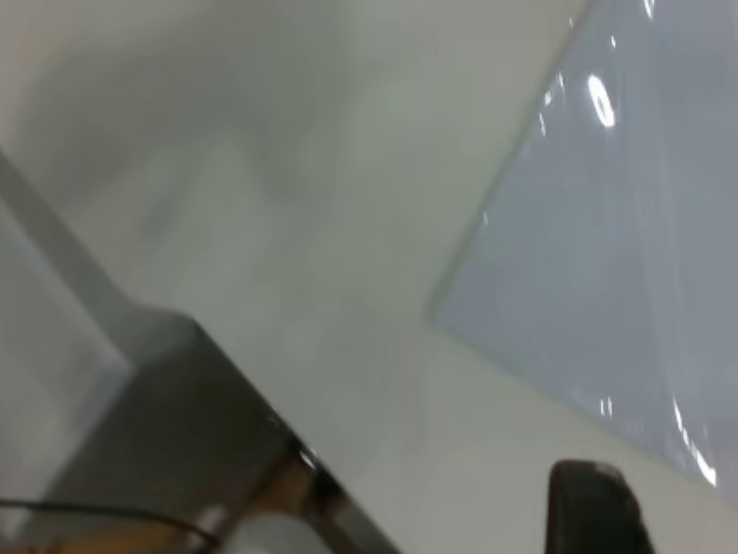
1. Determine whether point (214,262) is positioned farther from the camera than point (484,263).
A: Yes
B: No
A
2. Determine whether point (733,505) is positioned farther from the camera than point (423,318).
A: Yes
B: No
B
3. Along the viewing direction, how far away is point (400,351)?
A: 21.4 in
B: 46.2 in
A
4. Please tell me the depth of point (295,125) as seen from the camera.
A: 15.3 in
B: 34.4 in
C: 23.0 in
C
